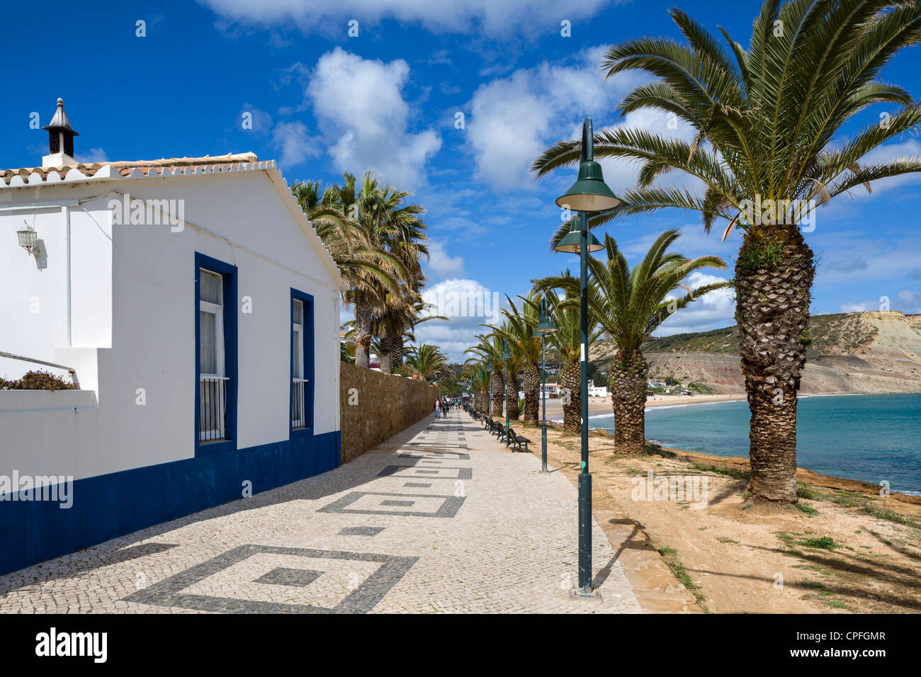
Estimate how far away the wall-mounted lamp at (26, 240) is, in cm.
642.8
